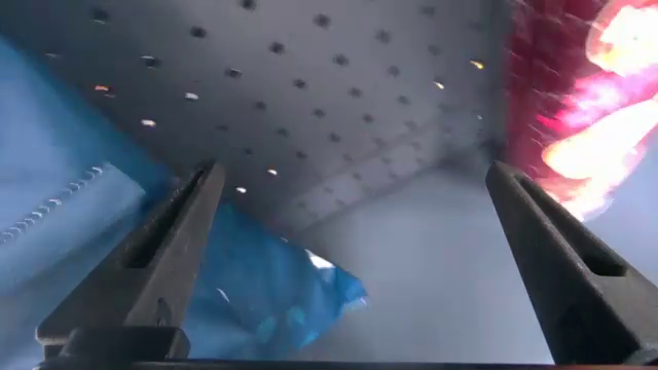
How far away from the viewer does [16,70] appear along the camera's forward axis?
8.5 cm

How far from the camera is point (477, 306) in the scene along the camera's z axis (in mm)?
225

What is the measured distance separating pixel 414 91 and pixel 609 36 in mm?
98

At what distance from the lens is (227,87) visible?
0.531 ft

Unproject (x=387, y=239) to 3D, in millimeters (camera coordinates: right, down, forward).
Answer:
(44, 40, 259)

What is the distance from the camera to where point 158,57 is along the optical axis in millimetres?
142

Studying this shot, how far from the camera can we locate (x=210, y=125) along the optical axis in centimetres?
17.6

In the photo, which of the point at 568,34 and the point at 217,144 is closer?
the point at 568,34

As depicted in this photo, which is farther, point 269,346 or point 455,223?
point 455,223

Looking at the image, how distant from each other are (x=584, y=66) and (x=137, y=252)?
161mm

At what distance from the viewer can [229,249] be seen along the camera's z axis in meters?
0.16

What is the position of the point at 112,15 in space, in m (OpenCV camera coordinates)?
(-0.082, -0.065, 0.125)

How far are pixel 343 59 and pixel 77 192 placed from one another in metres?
0.13

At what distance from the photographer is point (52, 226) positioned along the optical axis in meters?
0.10

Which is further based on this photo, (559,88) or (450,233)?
(450,233)

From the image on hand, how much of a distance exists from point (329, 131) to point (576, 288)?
0.493 ft

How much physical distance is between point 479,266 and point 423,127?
10.5cm

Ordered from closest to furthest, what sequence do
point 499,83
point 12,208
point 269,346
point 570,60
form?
point 12,208 < point 570,60 < point 269,346 < point 499,83

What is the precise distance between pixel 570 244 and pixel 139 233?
11.0cm

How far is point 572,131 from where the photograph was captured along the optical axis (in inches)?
6.08

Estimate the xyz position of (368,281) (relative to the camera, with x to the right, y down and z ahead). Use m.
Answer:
(0.029, 0.069, 0.251)

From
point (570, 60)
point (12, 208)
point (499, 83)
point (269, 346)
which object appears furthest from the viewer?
point (499, 83)

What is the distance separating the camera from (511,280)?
22.5 cm
